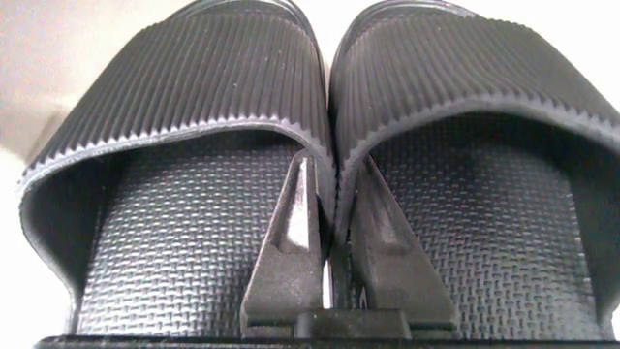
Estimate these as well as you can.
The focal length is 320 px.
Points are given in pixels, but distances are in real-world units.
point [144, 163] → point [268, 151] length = 48 mm.
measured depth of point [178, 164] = 123 mm.
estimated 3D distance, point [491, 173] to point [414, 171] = 30 mm.
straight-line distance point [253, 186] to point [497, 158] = 98 mm.
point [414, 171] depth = 127 mm.
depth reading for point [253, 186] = 123 mm.
